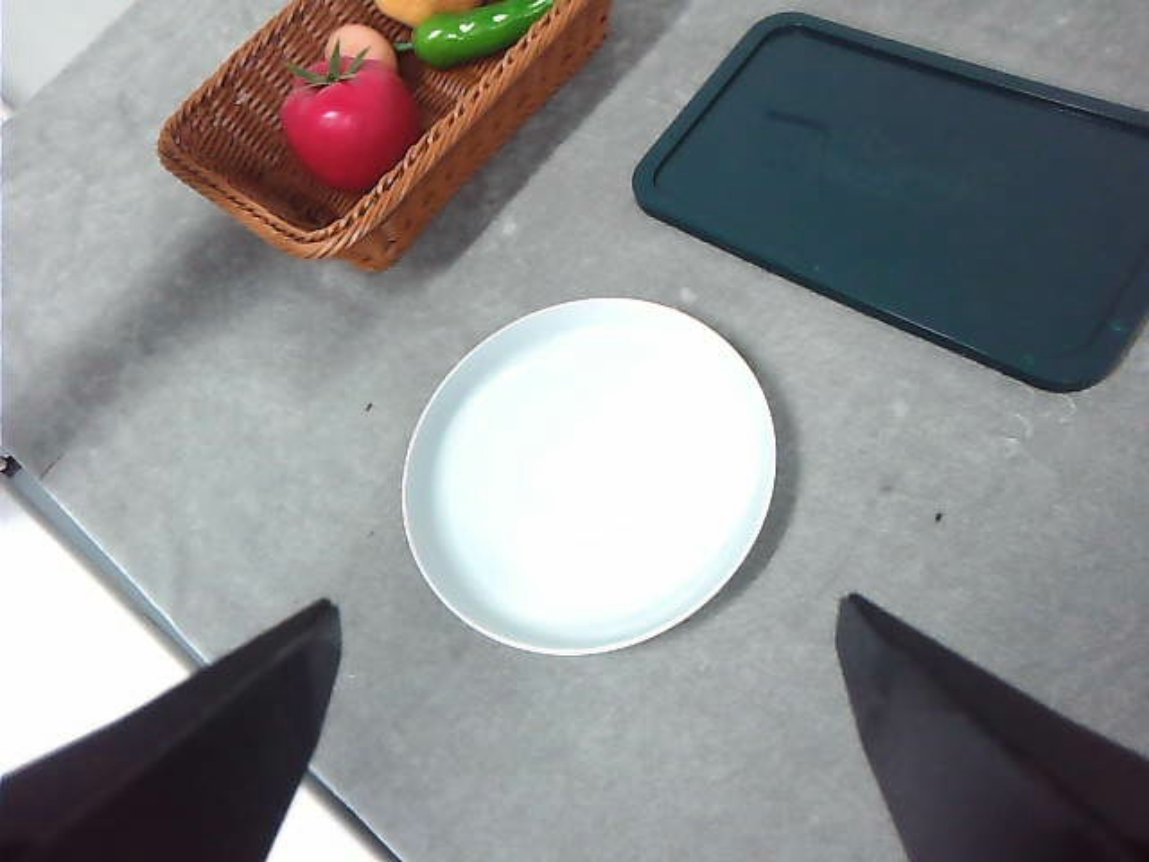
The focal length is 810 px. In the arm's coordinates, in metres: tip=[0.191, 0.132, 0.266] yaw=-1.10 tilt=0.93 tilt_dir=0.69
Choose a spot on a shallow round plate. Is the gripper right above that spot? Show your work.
Shallow round plate: pixel (589, 476)
Going straight down, the gripper lands at: (757, 800)
Offset right in the picture ≈ -0.067 m
Offset up in the picture ≈ 0.146 m
Picture right, in the arm's axes = (cos(yaw), sin(yaw)) = (cos(-1.10), sin(-1.10)) = (0.454, -0.891)
Picture up, in the arm's axes = (-sin(yaw), cos(yaw)) = (0.891, 0.454)
Move = offset right · picture right + offset up · picture up = -0.067 · (0.454, -0.891) + 0.146 · (0.891, 0.454) = (0.100, 0.126) m
Target = tip + move = (0.191, 0.132) + (0.100, 0.126) = (0.291, 0.258) m
Distance to move = √(0.100² + 0.126²) = 0.161 m
Lined up (within 0.02 m)? 0.161 ≥ 0.02, so no
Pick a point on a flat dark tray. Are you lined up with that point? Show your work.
Flat dark tray: pixel (907, 189)
Going straight down, the gripper lands at: (757, 800)
Offset right in the picture ≈ 0.109 m
Offset up in the picture ≈ 0.291 m
Picture right, in the arm's axes = (cos(yaw), sin(yaw)) = (cos(-1.10), sin(-1.10)) = (0.454, -0.891)
Picture up, in the arm's axes = (-sin(yaw), cos(yaw)) = (0.891, 0.454)
Move = offset right · picture right + offset up · picture up = 0.109 · (0.454, -0.891) + 0.291 · (0.891, 0.454) = (0.309, 0.035) m
Target = tip + move = (0.191, 0.132) + (0.309, 0.035) = (0.500, 0.167) m
Distance to move = √(0.309² + 0.035²) = 0.311 m
Lined up (within 0.02 m)? 0.311 ≥ 0.02, so no
